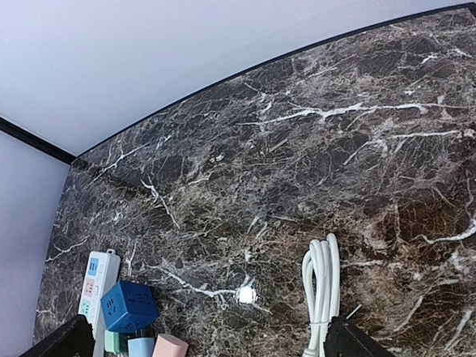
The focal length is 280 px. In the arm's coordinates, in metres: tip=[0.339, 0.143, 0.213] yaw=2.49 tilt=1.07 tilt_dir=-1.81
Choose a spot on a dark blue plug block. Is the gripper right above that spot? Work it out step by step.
Dark blue plug block: at (129, 309)
Going straight down, the gripper lands at: (334, 323)
Offset right in the picture ≈ -0.254 m
Offset up in the picture ≈ 0.029 m
Picture right, in the arm's axes = (cos(yaw), sin(yaw)) = (cos(2.49), sin(2.49)) = (-0.795, 0.606)
Picture up, in the arm's axes = (-sin(yaw), cos(yaw)) = (-0.606, -0.795)
Move = offset right × picture right + offset up × picture up = -0.254 × (-0.795, 0.606) + 0.029 × (-0.606, -0.795) = (0.184, -0.177) m
Goal = tip + move = (0.339, 0.143) + (0.184, -0.177) = (0.523, -0.034) m
Length of the move = √(0.184² + (-0.177)²) = 0.255 m
Lined up (within 0.02 m)? 0.255 ≥ 0.02, so no
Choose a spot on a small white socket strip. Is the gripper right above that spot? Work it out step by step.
Small white socket strip: at (100, 277)
Going straight down, the gripper lands at: (334, 323)
Offset right in the picture ≈ -0.382 m
Offset up in the picture ≈ 0.090 m
Picture right, in the arm's axes = (cos(yaw), sin(yaw)) = (cos(2.49), sin(2.49)) = (-0.795, 0.606)
Picture up, in the arm's axes = (-sin(yaw), cos(yaw)) = (-0.606, -0.795)
Move = offset right × picture right + offset up × picture up = -0.382 × (-0.795, 0.606) + 0.090 × (-0.606, -0.795) = (0.249, -0.303) m
Goal = tip + move = (0.339, 0.143) + (0.249, -0.303) = (0.588, -0.160) m
Length of the move = √(0.249² + (-0.303)²) = 0.392 m
Lined up (within 0.02 m)? 0.392 ≥ 0.02, so no
